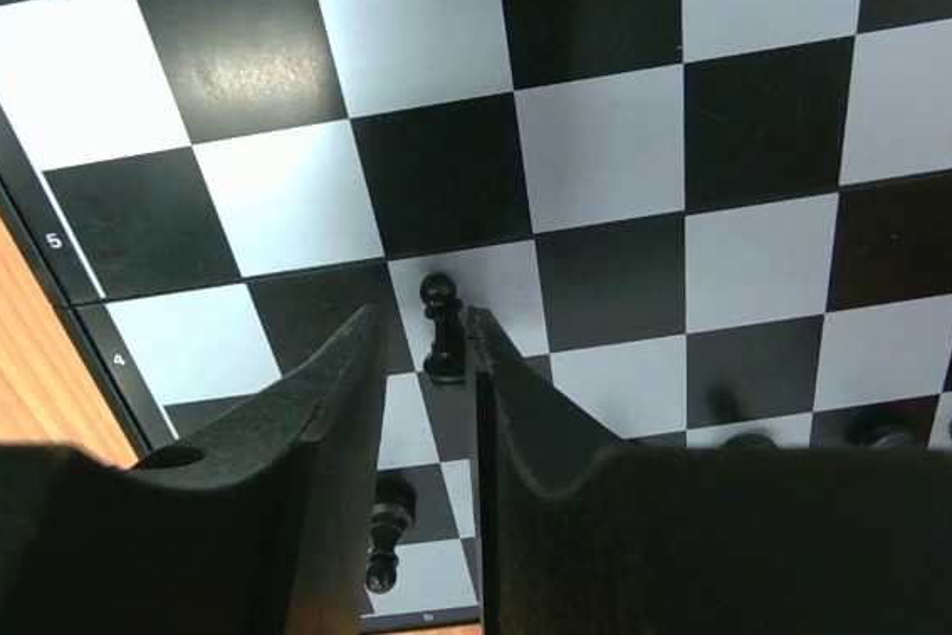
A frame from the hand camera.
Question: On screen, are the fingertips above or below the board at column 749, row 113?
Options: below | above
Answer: below

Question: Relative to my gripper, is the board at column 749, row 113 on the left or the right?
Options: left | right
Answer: right

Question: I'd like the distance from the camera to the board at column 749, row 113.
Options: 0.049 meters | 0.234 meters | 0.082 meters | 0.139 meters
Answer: 0.139 meters

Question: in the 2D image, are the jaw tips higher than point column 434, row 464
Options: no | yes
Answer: yes

